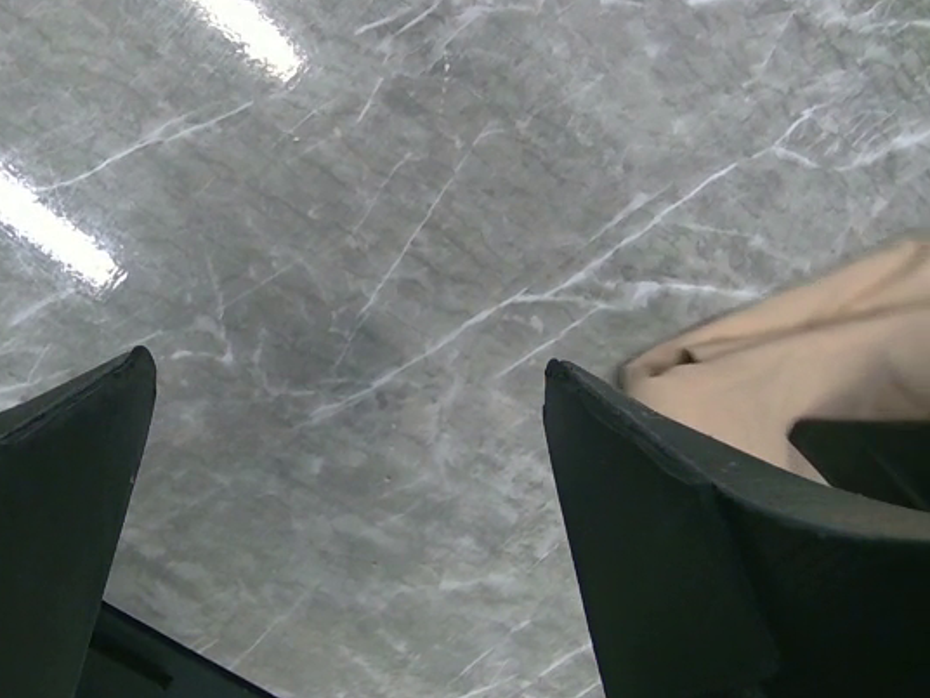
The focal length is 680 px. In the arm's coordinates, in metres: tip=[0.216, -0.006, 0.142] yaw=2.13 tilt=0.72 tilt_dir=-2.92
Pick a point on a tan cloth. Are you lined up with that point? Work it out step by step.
Tan cloth: at (837, 348)
Going straight down, the gripper lands at: (268, 267)
Error right in the image ≈ 0.284 m
Error up in the image ≈ -0.048 m
Image right, in the arm's axes = (cos(yaw), sin(yaw)) = (cos(2.13), sin(2.13)) = (-0.531, 0.848)
Image up, in the arm's axes = (-sin(yaw), cos(yaw)) = (-0.848, -0.531)
Move = error right × image right + error up × image up = 0.284 × (-0.531, 0.848) + (-0.048) × (-0.848, -0.531) = (-0.110, 0.266) m
Goal = tip + move = (0.216, -0.006) + (-0.110, 0.266) = (0.106, 0.260) m
Distance to move = √((-0.110)² + 0.266²) = 0.288 m
Lined up (within 0.02 m)? 0.288 ≥ 0.02, so no
